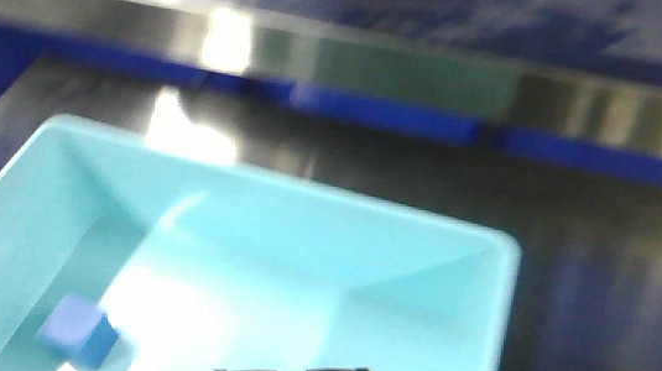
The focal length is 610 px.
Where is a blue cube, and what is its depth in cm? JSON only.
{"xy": [79, 335], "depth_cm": 38.9}
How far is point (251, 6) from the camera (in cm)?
49.6
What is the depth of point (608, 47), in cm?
46.0
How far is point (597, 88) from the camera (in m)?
0.434
